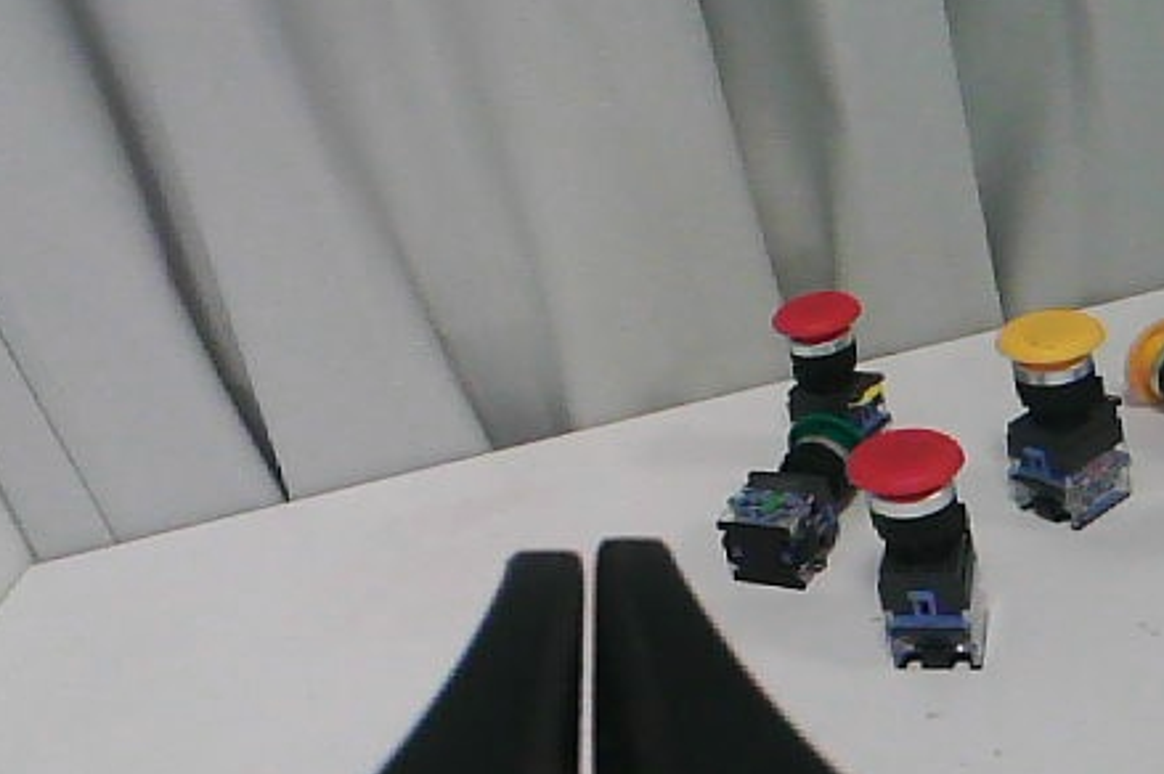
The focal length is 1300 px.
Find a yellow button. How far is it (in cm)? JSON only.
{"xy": [1059, 335], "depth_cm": 48.7}
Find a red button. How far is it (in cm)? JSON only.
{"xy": [905, 465], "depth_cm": 43.3}
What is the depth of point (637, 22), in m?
0.604
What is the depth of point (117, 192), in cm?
63.4
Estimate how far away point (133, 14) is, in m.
0.596
